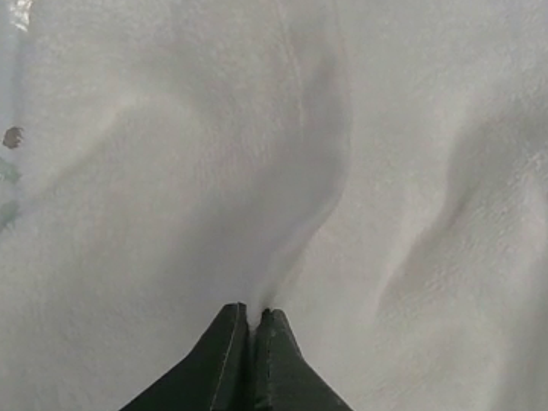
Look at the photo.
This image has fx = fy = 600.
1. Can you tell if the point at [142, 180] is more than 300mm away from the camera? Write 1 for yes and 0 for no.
0
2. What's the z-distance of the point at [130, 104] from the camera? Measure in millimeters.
180mm.
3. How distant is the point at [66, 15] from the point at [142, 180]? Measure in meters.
0.052m.
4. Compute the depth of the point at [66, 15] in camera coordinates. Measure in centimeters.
17.1cm.
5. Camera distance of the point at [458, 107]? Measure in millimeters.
203mm.
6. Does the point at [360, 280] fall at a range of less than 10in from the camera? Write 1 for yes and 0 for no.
1
